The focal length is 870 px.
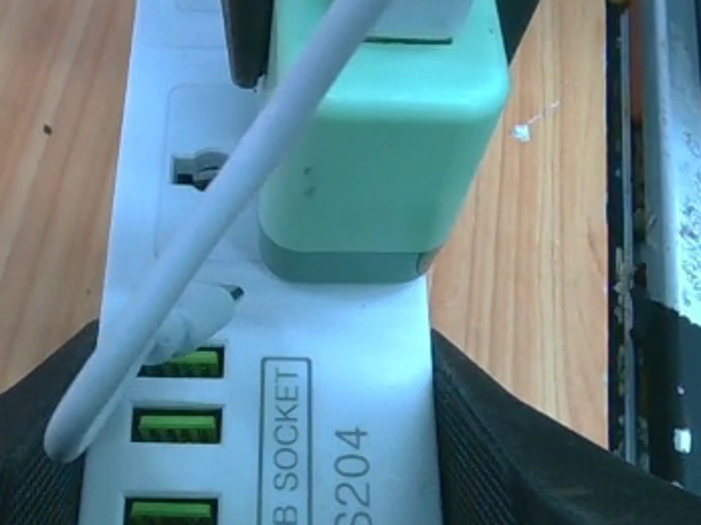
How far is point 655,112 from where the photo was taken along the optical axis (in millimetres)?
205

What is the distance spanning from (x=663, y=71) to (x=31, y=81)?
0.469ft

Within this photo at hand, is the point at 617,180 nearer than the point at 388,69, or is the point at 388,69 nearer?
the point at 388,69

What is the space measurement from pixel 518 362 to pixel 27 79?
11.4 cm

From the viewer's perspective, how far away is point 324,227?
11.3cm

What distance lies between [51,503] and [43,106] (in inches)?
3.88

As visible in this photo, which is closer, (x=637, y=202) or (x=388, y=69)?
(x=388, y=69)

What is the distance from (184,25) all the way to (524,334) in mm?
85

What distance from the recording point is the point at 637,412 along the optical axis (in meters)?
0.171

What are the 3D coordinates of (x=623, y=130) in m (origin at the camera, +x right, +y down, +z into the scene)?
(0.062, -0.031, 0.206)

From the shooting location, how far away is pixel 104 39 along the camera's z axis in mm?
184

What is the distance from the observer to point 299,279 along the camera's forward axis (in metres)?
0.127

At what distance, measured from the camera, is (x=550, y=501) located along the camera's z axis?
8.1 cm

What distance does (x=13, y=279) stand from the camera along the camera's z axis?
0.514 feet

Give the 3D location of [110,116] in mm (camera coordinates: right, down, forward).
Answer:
(-50, -30, 176)

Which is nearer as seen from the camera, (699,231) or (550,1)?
(699,231)

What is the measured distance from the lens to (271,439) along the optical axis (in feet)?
0.389
